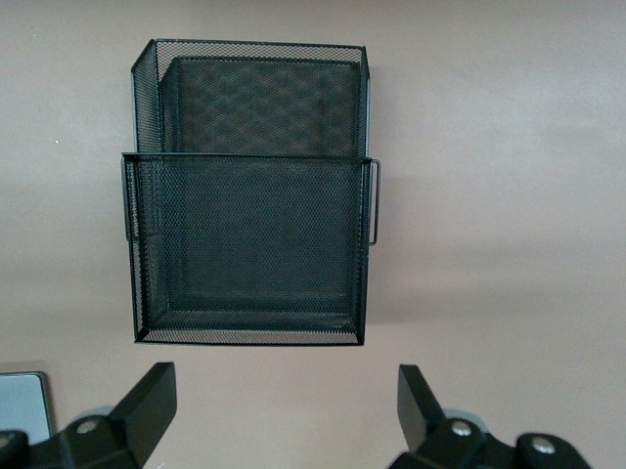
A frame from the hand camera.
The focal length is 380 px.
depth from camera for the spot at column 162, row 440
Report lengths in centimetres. 58
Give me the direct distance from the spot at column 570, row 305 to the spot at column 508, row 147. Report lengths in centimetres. 26
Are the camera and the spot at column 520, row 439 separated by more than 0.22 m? No
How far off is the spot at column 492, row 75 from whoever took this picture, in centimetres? 51
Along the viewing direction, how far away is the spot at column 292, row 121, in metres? 0.51
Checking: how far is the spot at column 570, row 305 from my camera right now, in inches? 22
